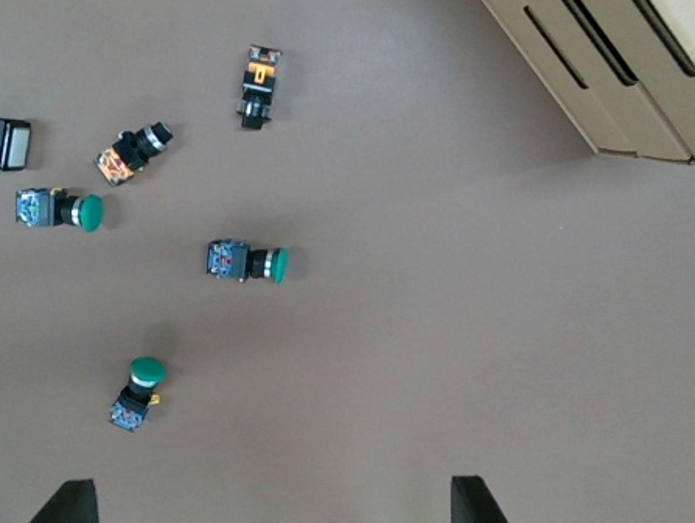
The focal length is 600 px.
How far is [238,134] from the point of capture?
605mm

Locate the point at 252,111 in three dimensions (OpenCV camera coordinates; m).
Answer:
(-0.091, -0.143, 0.571)

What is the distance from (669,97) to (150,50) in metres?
0.454

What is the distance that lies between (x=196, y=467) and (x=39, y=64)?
46.9cm

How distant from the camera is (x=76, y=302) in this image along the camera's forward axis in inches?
25.18

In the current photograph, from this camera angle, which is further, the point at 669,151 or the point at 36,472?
the point at 36,472

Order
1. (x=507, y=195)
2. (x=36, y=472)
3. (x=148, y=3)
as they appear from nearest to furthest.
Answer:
1. (x=148, y=3)
2. (x=507, y=195)
3. (x=36, y=472)

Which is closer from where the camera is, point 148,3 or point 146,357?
point 148,3

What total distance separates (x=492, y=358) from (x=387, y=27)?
0.365m

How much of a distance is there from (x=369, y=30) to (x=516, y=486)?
533 mm

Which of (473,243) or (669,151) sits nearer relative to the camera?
(669,151)

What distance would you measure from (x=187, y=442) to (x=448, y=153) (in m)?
0.434

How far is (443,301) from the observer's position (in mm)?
655

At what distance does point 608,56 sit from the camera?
1.480 ft

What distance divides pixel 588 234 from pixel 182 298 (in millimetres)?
436

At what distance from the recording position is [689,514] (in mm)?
726

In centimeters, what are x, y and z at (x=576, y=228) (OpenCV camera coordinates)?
(23.8, -3.5, 64.1)

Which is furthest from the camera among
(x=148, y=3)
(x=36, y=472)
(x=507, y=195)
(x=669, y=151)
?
(x=36, y=472)

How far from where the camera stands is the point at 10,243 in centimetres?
62.2

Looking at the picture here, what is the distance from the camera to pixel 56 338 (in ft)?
2.127

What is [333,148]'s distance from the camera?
2.010ft

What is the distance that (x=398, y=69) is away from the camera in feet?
1.960

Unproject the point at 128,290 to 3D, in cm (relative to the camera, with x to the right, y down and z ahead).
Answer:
(-23.7, 3.1, 63.8)
